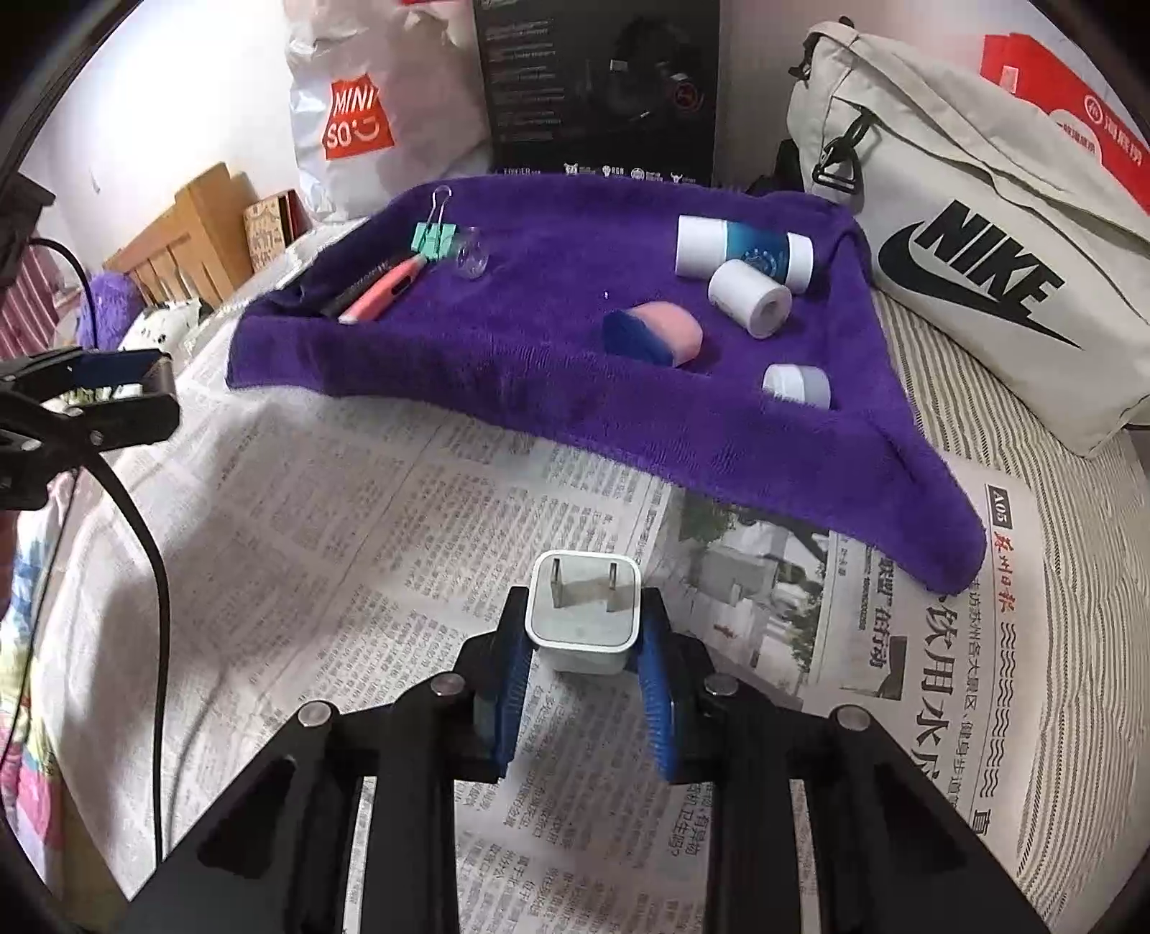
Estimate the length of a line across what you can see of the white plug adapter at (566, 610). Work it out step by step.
Physical span: about 2.8 cm
Edges: (526, 607), (640, 617)
Apparent span = sqrt((640 - 526)^2 + (617 - 607)^2) = 114 px
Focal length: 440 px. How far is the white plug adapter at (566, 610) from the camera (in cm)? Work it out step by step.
Distance from the camera = focal length * physical span / apparent span = 440 * 2.8 / 114 = 10.8 cm
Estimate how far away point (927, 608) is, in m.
0.118
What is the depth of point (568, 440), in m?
0.166
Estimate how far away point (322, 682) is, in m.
0.118
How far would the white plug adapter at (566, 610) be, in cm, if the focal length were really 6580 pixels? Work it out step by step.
Distance from the camera = focal length * physical span / apparent span = 6580 * 2.8 / 114 = 161.6 cm
